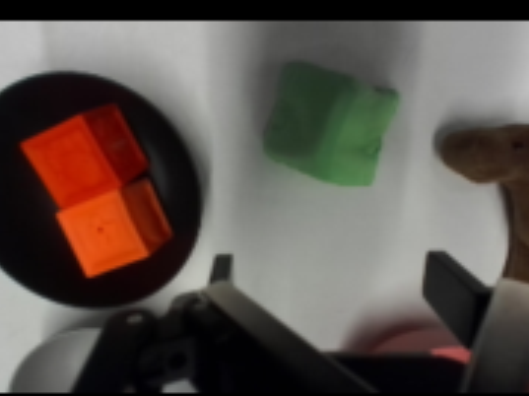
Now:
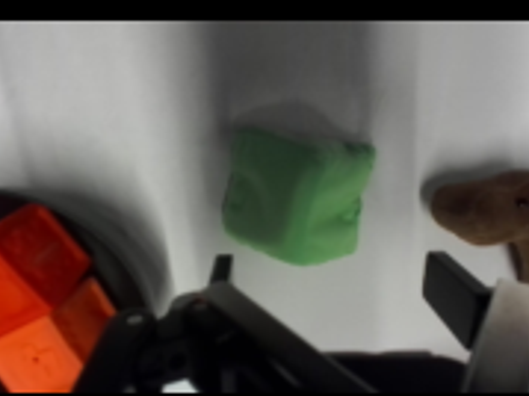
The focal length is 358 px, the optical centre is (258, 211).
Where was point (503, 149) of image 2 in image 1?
[509, 110]
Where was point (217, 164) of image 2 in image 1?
[264, 94]
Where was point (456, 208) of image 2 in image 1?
[462, 146]
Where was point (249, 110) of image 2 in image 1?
[297, 51]
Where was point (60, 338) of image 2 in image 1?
[124, 211]
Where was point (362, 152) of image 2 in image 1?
[388, 94]
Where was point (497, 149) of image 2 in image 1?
[504, 109]
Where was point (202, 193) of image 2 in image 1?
[248, 119]
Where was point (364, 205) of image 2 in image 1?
[384, 146]
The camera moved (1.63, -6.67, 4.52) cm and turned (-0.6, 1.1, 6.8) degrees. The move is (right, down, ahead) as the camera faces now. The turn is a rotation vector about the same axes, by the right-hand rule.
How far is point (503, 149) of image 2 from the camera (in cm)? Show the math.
Same point in image 1: (509, 110)
Lens distortion: small
Corrected for the turn = (509, 110) rotated by (0.6, -1.1, -6.8) degrees = (486, 79)
Disparity in y = 79 - 149 = -70 px
Pixels from centre = 79 - 211 = -132 px
Depth = (focal length × move down - pixels from centre × move ahead) / disparity = (358 × (-6.67) - (-132) × 4.52) / (-70) = (-2387.86 - (-596.64)) / (-70) = -1791.22 / (-70) = 25.6 cm
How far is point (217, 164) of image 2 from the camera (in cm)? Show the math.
Same point in image 1: (264, 94)
Lens distortion: small
Corrected for the turn = (264, 94) rotated by (0.6, -1.1, -6.8) degrees = (243, 90)
Disparity in y = 90 - 164 = -74 px
Pixels from centre = 90 - 211 = -121 px
Depth = (focal length × move down - pixels from centre × move ahead) / disparity = (358 × (-6.67) - (-121) × 4.52) / (-74) = (-2387.86 - (-546.92)) / (-74) = -1840.94 / (-74) = 24.9 cm
